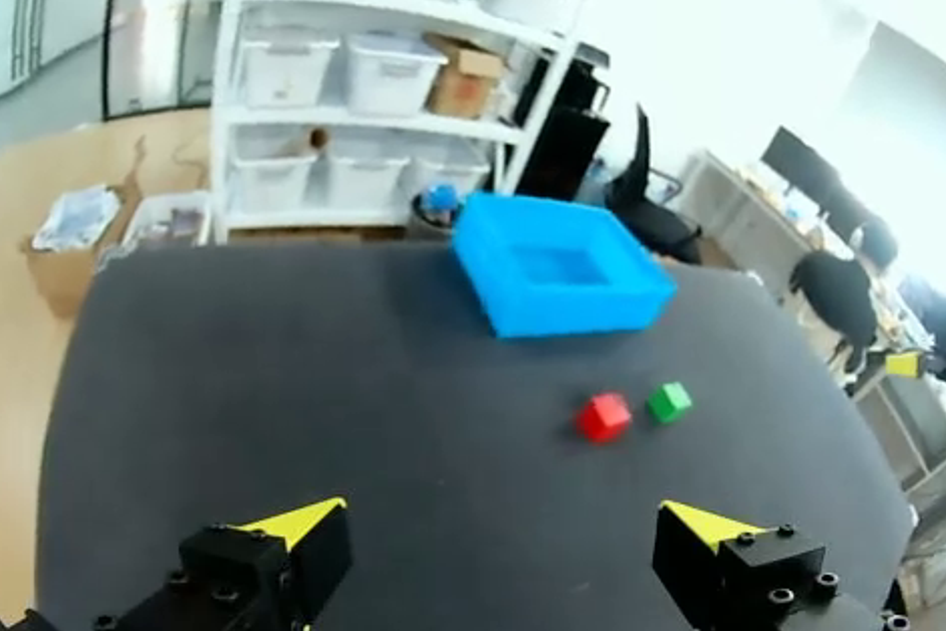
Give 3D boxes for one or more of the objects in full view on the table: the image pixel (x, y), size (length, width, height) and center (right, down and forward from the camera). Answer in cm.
1. red cube: [605, 416]; [3.6, 3.2, 2.8]; [11.7, 9.4, 36.0] cm

